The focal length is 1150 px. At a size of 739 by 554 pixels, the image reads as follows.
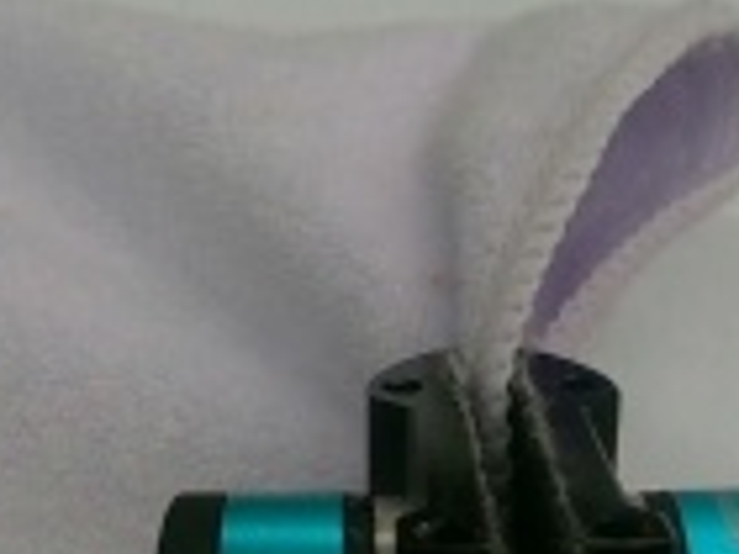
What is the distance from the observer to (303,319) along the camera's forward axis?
15.2 centimetres

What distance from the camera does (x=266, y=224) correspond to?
16.1 centimetres

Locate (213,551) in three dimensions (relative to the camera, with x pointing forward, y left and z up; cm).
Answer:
(8.2, 1.1, -2.0)

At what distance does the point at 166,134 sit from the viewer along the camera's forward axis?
0.172 metres

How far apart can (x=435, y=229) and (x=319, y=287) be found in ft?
0.056

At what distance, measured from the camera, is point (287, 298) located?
15.5 centimetres

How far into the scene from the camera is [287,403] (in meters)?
0.146

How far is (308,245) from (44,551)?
5.3cm

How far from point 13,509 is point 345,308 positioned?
4.9 centimetres

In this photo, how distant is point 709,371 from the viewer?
0.161 m

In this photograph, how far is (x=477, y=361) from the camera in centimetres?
12.1

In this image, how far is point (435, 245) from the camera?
0.150 metres

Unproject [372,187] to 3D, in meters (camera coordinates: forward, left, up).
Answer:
(0.161, 0.000, 0.012)

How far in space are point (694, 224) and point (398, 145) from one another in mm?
47

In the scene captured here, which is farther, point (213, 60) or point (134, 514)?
point (213, 60)

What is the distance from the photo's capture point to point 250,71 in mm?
177

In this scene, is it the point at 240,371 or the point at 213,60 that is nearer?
the point at 240,371

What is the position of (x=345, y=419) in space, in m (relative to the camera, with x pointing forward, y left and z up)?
(0.143, 0.003, -0.018)

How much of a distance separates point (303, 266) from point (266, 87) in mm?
33

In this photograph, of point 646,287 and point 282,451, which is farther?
point 646,287
